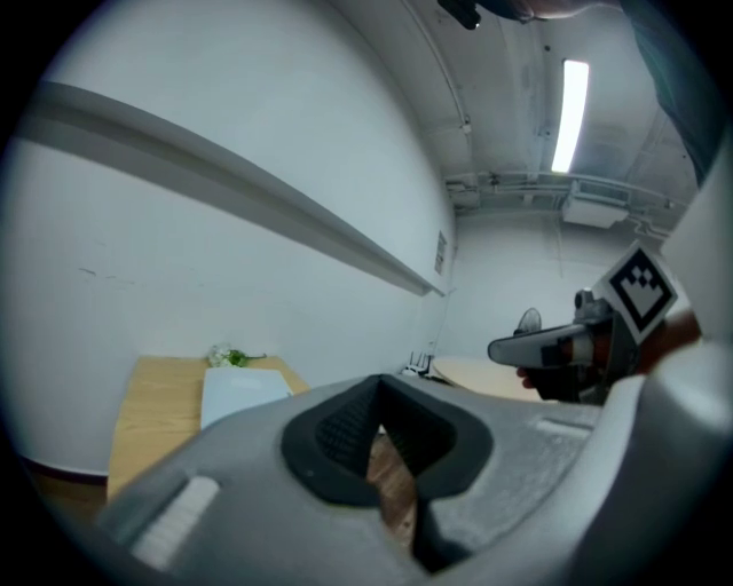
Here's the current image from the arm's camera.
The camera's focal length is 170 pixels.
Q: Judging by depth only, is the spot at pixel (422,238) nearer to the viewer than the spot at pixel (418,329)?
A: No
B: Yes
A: B
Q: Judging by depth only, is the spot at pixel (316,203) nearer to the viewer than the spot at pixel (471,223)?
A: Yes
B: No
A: A
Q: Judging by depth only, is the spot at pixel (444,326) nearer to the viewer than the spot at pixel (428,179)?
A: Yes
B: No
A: B
